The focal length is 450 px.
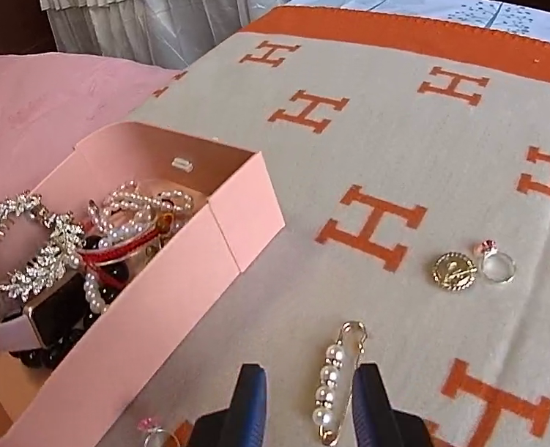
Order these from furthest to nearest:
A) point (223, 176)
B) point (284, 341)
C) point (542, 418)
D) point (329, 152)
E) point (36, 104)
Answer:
point (36, 104), point (329, 152), point (223, 176), point (284, 341), point (542, 418)

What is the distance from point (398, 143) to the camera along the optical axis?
261 millimetres

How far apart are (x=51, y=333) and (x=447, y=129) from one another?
0.25 metres

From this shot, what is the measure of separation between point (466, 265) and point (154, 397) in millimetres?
152

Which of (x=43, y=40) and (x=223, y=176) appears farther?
(x=43, y=40)

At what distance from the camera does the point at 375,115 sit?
0.29m

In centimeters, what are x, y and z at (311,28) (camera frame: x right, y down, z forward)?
(3.3, -19.3, 41.4)

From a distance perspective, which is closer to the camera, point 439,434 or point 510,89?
point 439,434

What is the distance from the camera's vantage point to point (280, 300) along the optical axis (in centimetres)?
20.3

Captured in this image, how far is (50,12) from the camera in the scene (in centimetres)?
190.9

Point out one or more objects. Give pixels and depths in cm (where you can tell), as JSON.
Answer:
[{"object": "watch", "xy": [43, 316], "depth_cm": 18.9}, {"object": "pearl pin", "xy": [334, 382], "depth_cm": 16.8}, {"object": "pink box", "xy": [190, 269], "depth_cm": 19.0}, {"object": "gold round brooch", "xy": [453, 272], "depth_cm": 18.8}, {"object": "rhinestone comb", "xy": [21, 239], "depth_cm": 24.5}, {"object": "small pink-stone ring", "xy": [158, 434]}]

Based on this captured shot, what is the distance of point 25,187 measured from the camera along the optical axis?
0.62m

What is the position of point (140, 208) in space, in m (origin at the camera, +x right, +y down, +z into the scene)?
(-0.077, -0.009, 0.250)

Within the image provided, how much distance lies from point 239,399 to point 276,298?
0.10 m

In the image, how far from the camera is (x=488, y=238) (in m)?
0.20

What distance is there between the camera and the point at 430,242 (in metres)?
0.20

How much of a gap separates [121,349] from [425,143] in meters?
0.20

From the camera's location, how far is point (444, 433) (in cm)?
14.2
